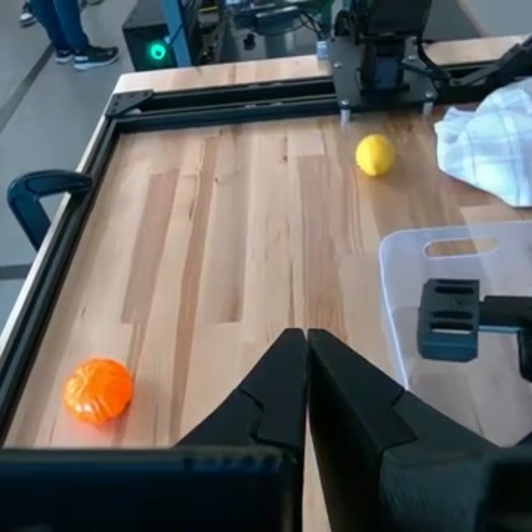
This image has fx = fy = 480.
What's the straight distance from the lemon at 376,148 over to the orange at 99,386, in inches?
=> About 14.7 in.
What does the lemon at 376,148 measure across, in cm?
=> About 4.1 cm.
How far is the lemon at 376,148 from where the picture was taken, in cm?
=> About 53.0 cm.
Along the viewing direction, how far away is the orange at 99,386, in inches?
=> About 14.3 in.
